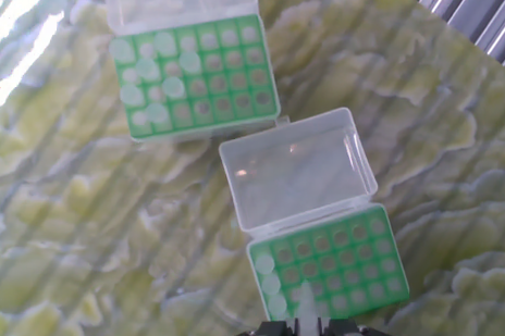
Quick check: the grid at pixel (194, 70) wider than 5.2 cm? Yes or no? Yes
Compute the real length of the grid at pixel (194, 70). I make the grid at pixel (194, 70) about 12.0 cm.
